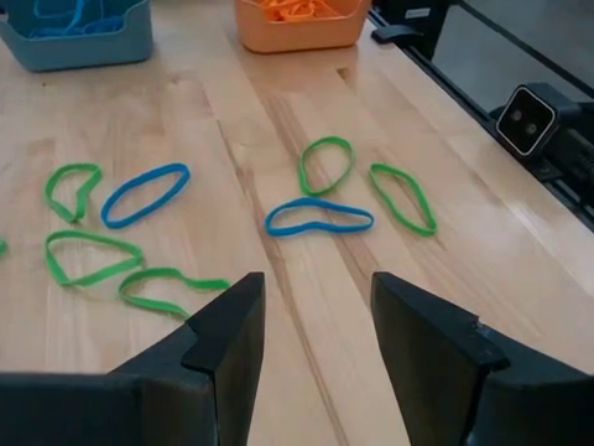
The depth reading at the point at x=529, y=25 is 2.43 metres.
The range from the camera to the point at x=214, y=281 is 0.25 metres.
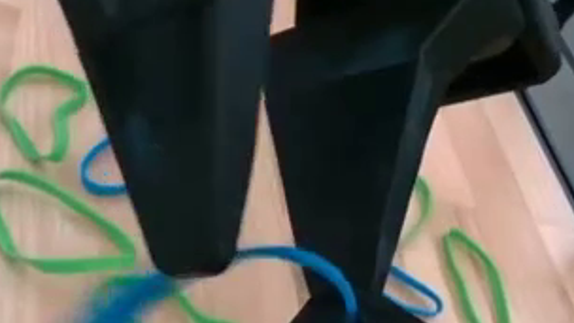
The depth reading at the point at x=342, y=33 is 0.15 metres.
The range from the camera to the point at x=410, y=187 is 0.12 metres.
